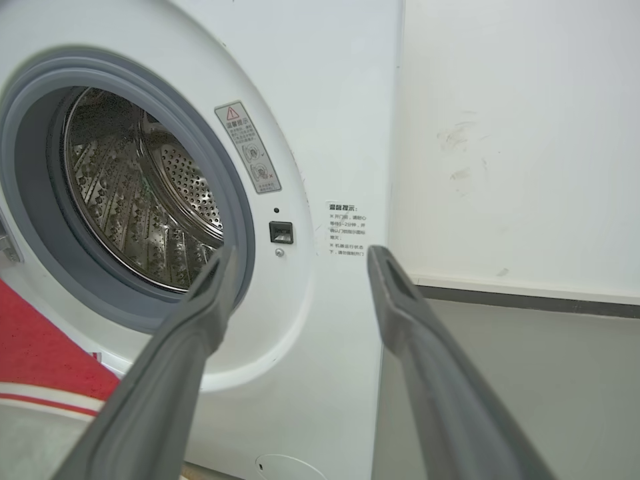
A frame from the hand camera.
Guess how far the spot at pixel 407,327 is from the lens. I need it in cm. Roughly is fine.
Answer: 8
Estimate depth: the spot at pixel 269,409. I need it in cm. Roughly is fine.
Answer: 42
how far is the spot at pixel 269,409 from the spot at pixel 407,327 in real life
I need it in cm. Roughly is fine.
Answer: 40
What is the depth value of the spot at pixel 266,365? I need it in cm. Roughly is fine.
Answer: 38
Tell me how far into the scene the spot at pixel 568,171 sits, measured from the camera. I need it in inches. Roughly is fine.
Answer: 30
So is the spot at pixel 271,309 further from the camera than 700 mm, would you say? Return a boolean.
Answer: False
